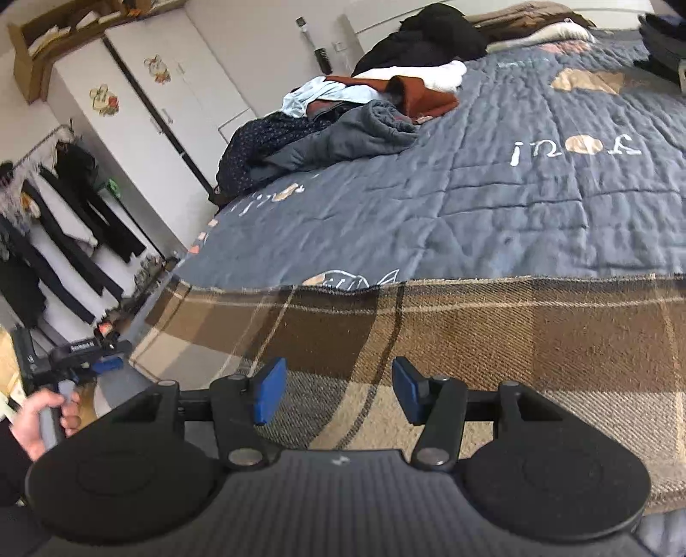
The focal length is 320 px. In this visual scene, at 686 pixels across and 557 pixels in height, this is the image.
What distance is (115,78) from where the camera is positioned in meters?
1.318

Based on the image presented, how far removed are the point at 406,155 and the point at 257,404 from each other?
0.508 m

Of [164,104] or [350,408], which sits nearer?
[350,408]

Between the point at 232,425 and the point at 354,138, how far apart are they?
0.581m

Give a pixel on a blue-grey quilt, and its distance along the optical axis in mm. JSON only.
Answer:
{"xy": [493, 206], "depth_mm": 310}

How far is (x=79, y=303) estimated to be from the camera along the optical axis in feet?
4.837

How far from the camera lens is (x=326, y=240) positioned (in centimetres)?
42.1

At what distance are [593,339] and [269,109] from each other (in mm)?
2570

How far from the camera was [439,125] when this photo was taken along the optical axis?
1.771ft

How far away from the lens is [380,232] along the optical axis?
1.223 feet

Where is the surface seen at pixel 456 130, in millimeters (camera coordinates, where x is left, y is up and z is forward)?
(-208, 282, 491)

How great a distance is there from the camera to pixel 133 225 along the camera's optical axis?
71.39 inches

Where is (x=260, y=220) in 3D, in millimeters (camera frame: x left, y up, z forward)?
(155, 135, 604)

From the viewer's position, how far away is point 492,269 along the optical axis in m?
0.251

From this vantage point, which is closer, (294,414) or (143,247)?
(294,414)

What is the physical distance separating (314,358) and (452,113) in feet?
1.907

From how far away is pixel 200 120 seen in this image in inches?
73.61

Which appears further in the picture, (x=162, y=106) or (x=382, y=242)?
(x=162, y=106)
